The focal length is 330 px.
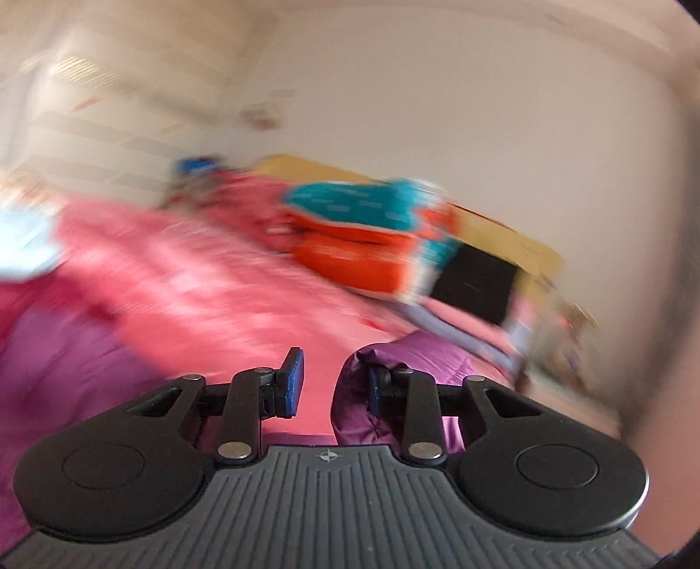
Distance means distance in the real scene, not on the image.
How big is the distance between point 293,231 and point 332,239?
230 millimetres

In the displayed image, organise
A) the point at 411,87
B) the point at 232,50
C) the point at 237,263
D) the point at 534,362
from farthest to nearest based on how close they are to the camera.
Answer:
the point at 232,50, the point at 411,87, the point at 534,362, the point at 237,263

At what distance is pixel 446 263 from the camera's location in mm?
1195

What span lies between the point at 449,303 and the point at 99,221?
123.4cm

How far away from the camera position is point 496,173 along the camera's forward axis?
143.5cm

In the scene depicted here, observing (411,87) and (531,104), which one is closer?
(531,104)

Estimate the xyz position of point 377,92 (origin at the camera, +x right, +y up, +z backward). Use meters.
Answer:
(0.209, 1.145, -1.700)

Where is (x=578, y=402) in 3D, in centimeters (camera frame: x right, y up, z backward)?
(90.7, -45.3, -95.2)

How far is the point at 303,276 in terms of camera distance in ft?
3.814

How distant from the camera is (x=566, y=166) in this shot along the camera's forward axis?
1260mm

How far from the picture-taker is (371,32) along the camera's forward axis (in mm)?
1694

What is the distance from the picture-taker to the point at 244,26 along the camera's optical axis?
1979 millimetres

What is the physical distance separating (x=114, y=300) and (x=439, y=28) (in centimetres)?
215.9

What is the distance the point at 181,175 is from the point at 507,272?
220.1 centimetres

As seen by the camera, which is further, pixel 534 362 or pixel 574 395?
pixel 534 362

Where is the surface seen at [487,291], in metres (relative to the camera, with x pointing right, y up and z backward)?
(0.529, -0.026, -1.111)

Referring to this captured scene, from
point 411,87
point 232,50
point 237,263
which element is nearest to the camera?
point 237,263

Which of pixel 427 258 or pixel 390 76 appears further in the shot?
pixel 390 76

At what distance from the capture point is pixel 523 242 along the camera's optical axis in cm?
133.6

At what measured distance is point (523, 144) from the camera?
4.451 feet

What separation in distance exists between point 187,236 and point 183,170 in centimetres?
134.4

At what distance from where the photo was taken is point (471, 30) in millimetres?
1406

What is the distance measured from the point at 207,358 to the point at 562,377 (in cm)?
142.7
